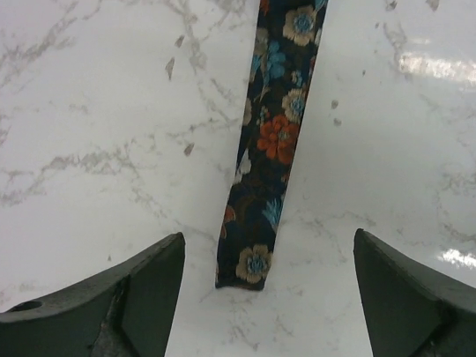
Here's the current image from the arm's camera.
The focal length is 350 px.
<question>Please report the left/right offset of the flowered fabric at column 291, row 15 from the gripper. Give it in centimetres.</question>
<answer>right: 1.4 cm</answer>
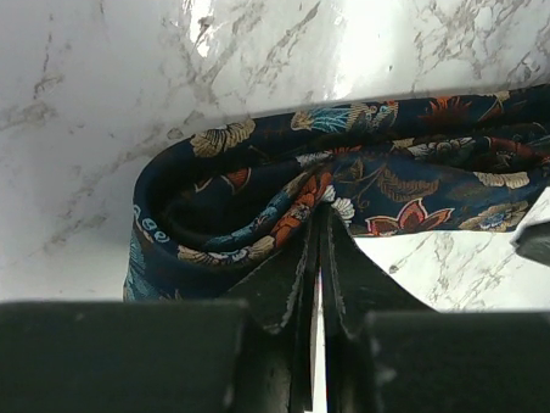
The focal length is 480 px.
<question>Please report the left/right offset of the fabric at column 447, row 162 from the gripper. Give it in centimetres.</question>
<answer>right: 4.3 cm</answer>
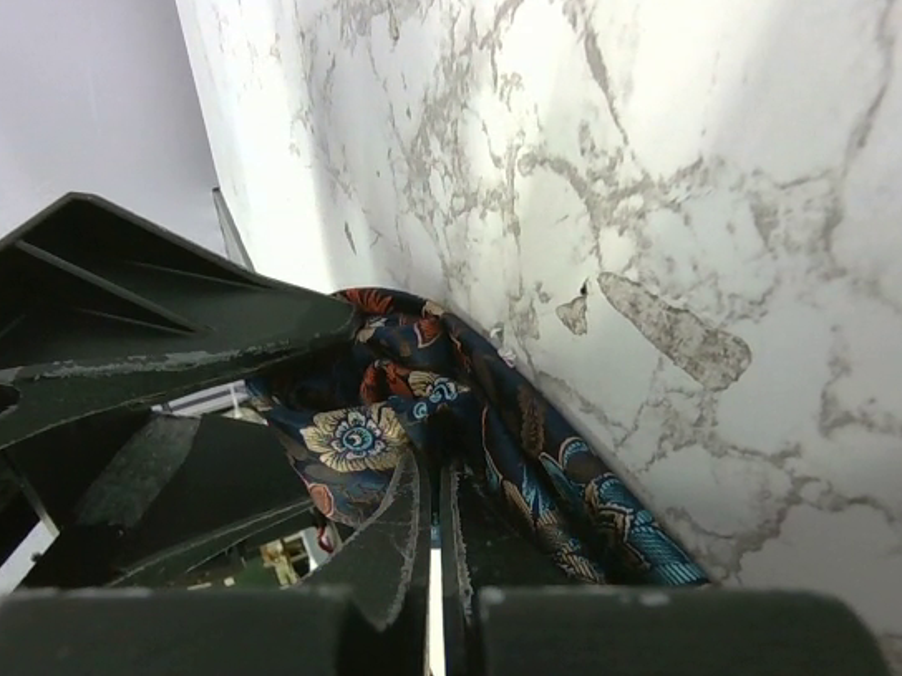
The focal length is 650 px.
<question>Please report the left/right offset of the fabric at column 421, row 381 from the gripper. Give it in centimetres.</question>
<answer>left: 0.4 cm</answer>
